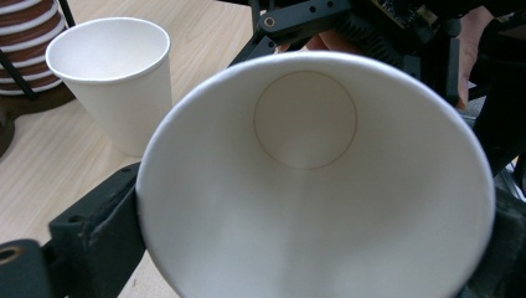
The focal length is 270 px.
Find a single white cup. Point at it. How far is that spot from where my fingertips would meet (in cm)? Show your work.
Where the fingertips would meet: at (287, 164), depth: about 11.2 cm
Single white cup: at (112, 80), depth: about 16.0 cm
Ahead = object depth - fingertip depth = 16.0 - 11.2 = 4.8 cm
Right of the fingertips: about -10.0 cm
Down from the fingertips: about -4.8 cm
Distance = sqrt(ahead^2 + right^2 + down^2) = sqrt(4.8^2 + (-10.0)^2 + (-4.8)^2) = 12.1 cm
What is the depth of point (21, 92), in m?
0.241
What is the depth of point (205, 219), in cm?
8.5
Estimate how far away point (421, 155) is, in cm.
7.1
